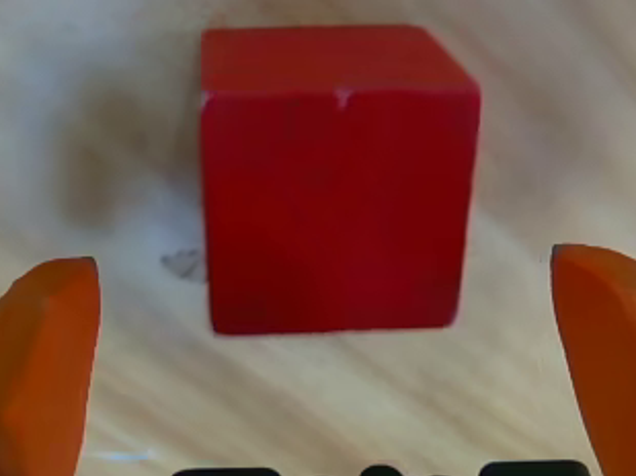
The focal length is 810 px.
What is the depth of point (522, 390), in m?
0.188
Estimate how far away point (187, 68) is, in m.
0.148
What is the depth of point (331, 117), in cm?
11.2
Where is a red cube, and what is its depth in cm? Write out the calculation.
Location: (335, 175)
Opposite edges: (201, 183), (473, 174)
Size in the image = √((473 - 201)² + (183 - 174)²) = 272 px
True size ≈ 3.9 cm
Depth = focal length × true size / size in the image = 810 × 3.9 / 272 = 11.6 cm
